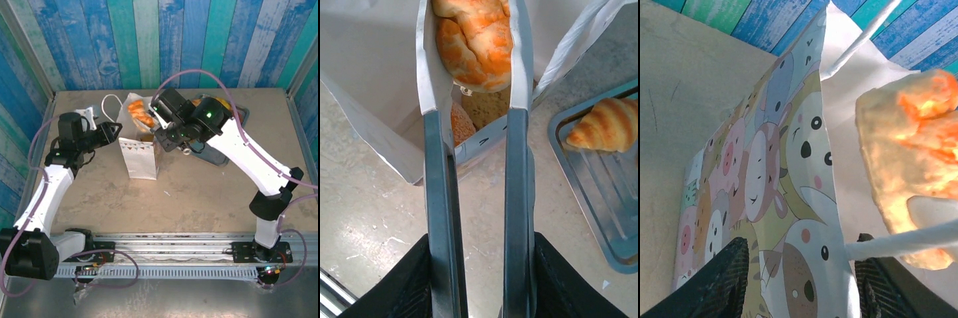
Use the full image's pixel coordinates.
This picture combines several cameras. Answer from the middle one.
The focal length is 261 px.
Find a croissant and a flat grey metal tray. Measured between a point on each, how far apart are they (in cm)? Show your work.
Croissant: pixel (614, 122), depth: about 35.9 cm
Flat grey metal tray: pixel (617, 218), depth: about 39.2 cm
Offset in the image plane: about 14.3 cm
Depth offset = 39.2 - 35.9 = 3.3 cm
Total distance = sqrt(offset in the image plane^2 + depth offset^2) = sqrt(14.3^2 + 3.3^2) = 14.7 cm
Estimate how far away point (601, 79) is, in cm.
41.6
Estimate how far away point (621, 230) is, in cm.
39.0
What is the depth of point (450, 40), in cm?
12.0
